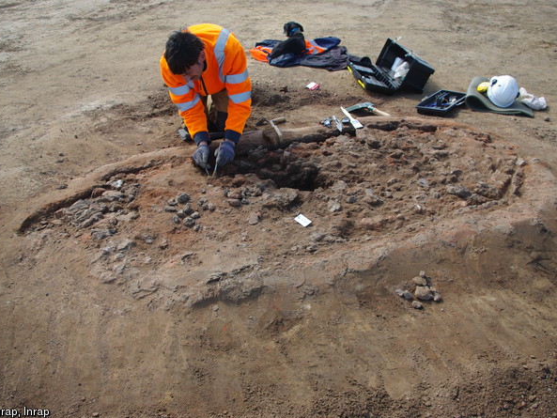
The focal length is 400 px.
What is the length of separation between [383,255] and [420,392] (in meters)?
0.86

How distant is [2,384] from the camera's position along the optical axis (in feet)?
7.28

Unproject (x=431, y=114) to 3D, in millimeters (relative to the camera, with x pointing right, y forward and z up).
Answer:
(1782, 4617, 1104)

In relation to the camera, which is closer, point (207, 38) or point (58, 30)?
point (207, 38)

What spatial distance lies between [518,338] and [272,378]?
1496 mm

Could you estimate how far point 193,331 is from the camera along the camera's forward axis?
2.35 metres

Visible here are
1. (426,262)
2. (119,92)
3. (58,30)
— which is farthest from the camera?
(58,30)

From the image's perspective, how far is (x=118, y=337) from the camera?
2351mm

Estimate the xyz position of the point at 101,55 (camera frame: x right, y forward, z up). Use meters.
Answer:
(-2.61, 5.97, 2.27)

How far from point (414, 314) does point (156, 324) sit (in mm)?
1588

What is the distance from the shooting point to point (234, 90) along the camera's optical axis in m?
3.43

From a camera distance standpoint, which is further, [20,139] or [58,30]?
[58,30]

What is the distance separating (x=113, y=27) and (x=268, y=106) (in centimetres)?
406

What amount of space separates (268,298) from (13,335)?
1519mm

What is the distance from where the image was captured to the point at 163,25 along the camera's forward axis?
698 cm

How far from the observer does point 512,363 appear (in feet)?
7.46

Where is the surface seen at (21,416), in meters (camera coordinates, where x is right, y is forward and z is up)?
(-1.36, 2.13, -1.10)

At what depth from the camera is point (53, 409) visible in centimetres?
214

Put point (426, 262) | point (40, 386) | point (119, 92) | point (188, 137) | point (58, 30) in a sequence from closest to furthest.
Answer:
point (40, 386)
point (426, 262)
point (188, 137)
point (119, 92)
point (58, 30)

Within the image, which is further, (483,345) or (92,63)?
(92,63)

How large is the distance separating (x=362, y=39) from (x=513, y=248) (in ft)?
15.9

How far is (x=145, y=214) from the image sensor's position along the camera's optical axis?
3.04m

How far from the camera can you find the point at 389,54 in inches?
219
